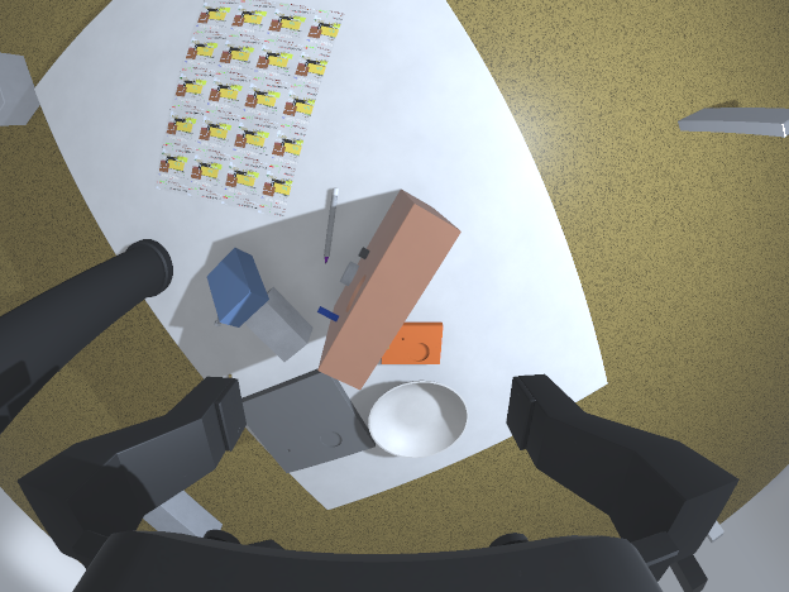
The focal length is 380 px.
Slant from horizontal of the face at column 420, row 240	0 deg
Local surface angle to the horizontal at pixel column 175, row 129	0 deg
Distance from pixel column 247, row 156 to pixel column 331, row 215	14 cm
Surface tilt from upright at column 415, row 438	56 deg
